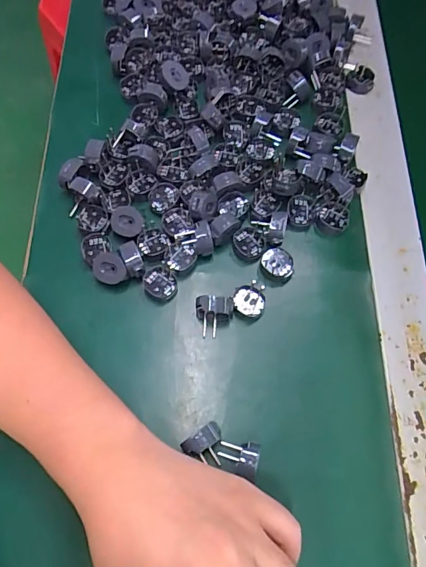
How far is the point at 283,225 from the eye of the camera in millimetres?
372

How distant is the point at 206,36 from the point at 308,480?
0.42 metres

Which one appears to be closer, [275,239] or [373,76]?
[275,239]

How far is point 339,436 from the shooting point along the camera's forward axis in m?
0.32

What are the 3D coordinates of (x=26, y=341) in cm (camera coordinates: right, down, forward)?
(-12.3, 3.8, 28.6)

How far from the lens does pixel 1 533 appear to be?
0.982ft

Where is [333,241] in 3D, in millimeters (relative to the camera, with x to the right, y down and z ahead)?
(106, -37, 382)

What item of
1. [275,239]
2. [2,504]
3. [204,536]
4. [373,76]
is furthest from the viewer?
[373,76]

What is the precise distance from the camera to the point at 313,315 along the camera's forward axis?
358mm

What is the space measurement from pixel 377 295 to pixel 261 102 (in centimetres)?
21.6

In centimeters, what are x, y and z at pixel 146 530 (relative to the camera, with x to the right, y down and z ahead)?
(-3.5, 12.9, 22.6)

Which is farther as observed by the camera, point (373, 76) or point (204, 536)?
point (373, 76)

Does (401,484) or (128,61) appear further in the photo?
(128,61)

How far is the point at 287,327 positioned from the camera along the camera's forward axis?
353mm

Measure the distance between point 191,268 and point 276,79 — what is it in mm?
214

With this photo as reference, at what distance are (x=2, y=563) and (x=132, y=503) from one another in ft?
0.45

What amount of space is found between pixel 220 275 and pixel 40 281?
15.3 centimetres

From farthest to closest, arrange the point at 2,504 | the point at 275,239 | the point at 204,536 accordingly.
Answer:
the point at 275,239 → the point at 2,504 → the point at 204,536

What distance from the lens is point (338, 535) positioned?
0.31m

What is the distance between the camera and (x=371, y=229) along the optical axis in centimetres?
38.5

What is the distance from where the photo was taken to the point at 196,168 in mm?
390

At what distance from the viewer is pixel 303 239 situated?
1.243 feet

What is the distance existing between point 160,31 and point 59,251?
26.0cm
